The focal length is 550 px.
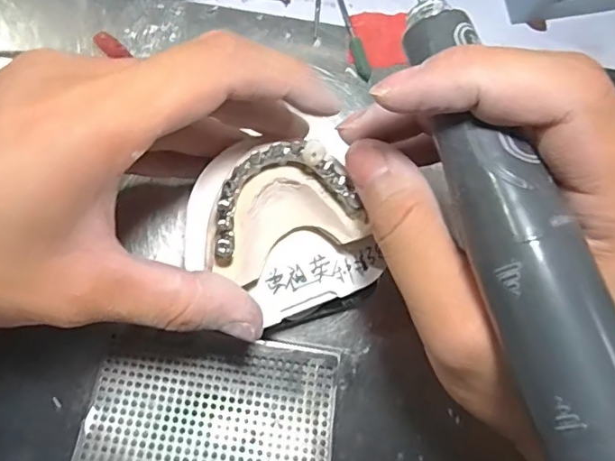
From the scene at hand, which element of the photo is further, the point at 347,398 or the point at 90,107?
the point at 347,398

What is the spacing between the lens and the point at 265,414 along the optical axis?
9.16 inches

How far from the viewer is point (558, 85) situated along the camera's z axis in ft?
0.429

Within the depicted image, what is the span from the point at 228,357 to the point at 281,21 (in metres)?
0.158

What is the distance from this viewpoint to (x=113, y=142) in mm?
144

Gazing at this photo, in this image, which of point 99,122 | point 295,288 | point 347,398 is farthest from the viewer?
point 347,398

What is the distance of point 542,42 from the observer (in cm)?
27.6

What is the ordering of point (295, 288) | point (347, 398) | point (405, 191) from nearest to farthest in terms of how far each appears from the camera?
point (405, 191)
point (295, 288)
point (347, 398)

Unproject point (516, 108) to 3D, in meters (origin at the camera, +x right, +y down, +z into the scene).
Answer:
(0.049, -0.030, 0.135)

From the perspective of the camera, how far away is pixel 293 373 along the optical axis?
0.787 feet

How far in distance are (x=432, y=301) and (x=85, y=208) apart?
0.329 feet

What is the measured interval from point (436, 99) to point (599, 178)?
0.142 feet

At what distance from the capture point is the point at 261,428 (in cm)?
23.1

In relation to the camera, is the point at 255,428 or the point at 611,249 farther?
the point at 255,428

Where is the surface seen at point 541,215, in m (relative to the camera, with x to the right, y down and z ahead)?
(0.055, -0.004, 0.138)

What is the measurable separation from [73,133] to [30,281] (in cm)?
4.3

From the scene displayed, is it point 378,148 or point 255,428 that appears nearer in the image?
point 378,148

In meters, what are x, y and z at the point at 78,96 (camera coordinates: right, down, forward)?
(-0.062, -0.036, 0.141)

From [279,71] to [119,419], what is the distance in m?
0.151

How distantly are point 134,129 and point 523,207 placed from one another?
101mm

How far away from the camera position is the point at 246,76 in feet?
0.509

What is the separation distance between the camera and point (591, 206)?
0.146 meters

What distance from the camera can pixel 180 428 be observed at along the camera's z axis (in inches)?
8.89
